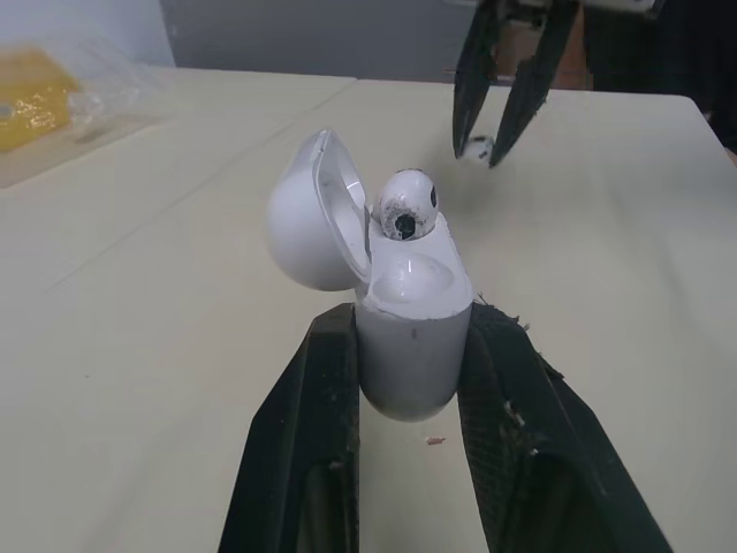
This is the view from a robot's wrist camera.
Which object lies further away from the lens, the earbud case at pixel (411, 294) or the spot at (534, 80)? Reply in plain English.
Of the earbud case at pixel (411, 294) and the spot at (534, 80), the camera is farther from the spot at (534, 80).

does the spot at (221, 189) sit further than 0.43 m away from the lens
No

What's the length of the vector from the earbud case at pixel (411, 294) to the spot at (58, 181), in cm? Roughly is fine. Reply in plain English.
The Euclidean distance from the earbud case at pixel (411, 294) to the spot at (58, 181) measures 41 cm.

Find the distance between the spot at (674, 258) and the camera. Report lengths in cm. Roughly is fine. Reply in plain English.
In this image, the depth of the spot at (674, 258) is roughly 26 cm.

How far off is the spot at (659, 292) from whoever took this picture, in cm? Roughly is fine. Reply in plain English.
The distance from the camera to the spot at (659, 292) is 23 cm.

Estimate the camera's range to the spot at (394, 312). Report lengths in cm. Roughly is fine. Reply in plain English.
The spot at (394, 312) lies at roughly 7 cm from the camera.

